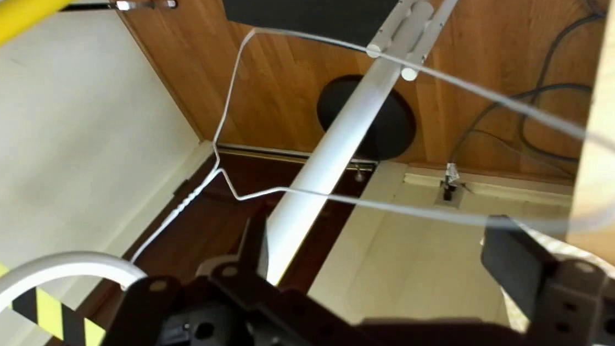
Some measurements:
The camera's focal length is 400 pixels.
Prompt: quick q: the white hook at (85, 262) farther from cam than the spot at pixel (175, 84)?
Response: no

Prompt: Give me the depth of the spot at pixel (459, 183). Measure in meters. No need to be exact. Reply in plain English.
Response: The distance from the camera to the spot at pixel (459, 183) is 1.3 m.

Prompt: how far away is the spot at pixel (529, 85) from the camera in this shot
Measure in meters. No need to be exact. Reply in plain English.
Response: The spot at pixel (529, 85) is at a depth of 1.0 m.

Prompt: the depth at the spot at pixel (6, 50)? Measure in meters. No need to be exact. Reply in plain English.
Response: Measured from the camera, the spot at pixel (6, 50) is 1.3 m away.

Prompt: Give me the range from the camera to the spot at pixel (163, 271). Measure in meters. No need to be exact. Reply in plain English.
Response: The camera is separated from the spot at pixel (163, 271) by 1.5 m.

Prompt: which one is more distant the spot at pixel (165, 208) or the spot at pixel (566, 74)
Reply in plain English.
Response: Out of the spot at pixel (165, 208) and the spot at pixel (566, 74), the one further from the camera is the spot at pixel (165, 208).

